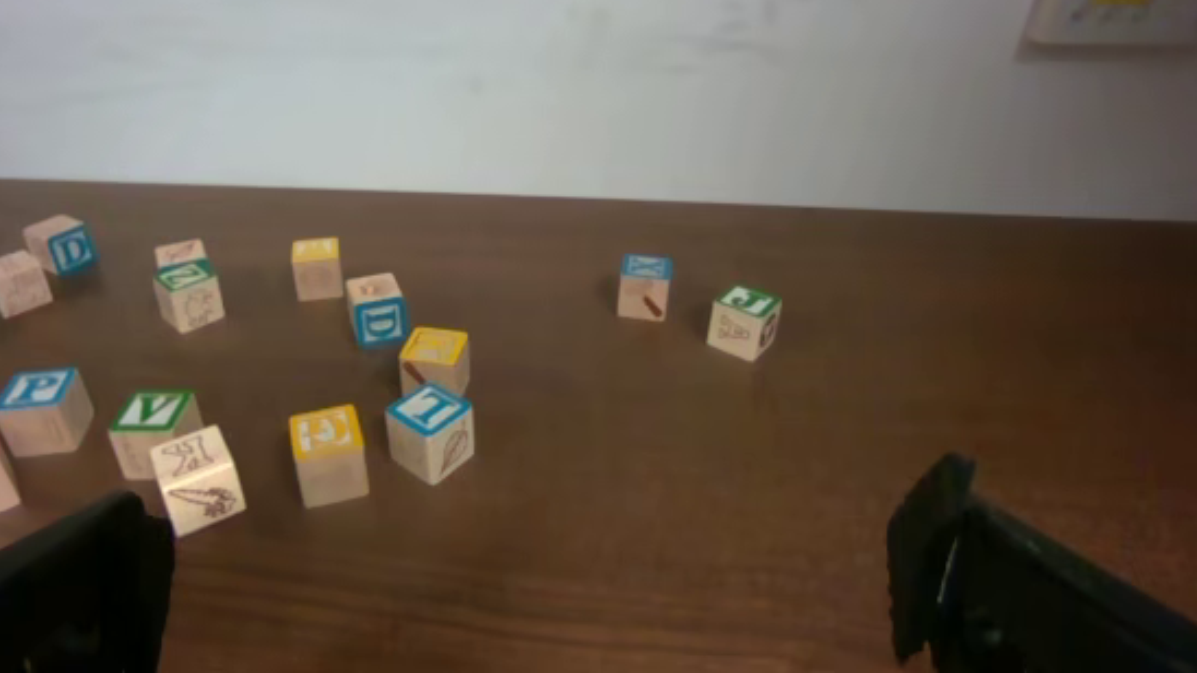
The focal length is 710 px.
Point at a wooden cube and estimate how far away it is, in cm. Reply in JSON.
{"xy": [193, 466], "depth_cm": 30.6}
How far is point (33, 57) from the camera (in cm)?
62.1
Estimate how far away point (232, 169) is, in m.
0.66
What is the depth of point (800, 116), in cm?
58.3
